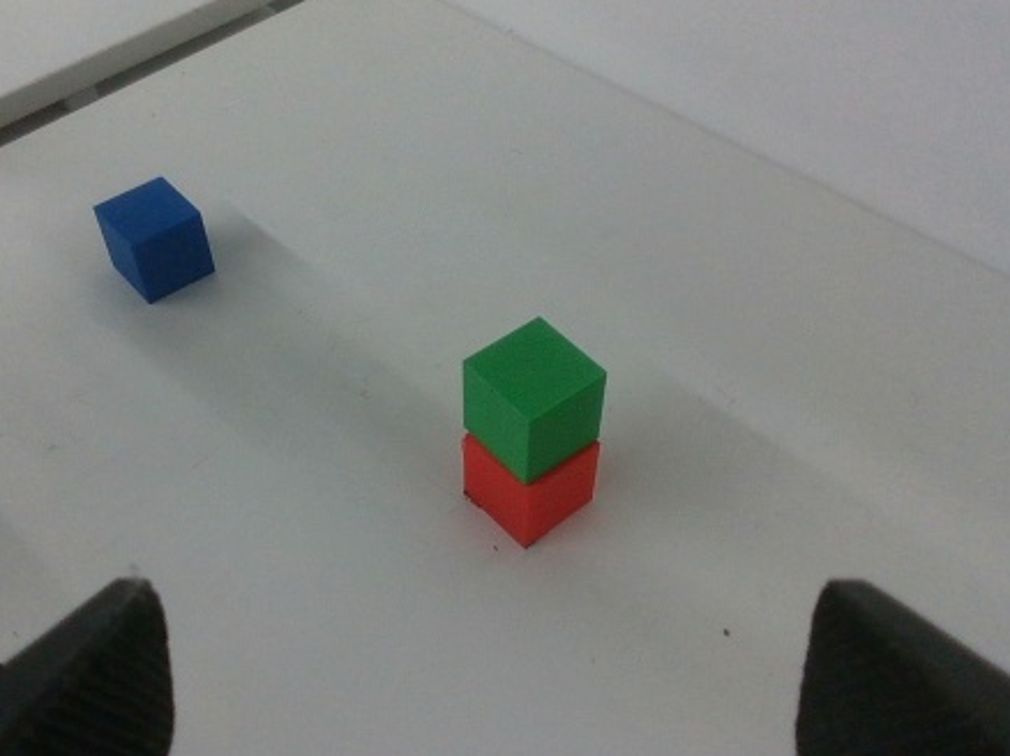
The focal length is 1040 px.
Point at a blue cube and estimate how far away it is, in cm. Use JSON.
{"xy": [155, 238], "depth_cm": 65.0}
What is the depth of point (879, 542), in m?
0.55
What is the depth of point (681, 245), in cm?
70.1
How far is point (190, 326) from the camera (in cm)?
66.3
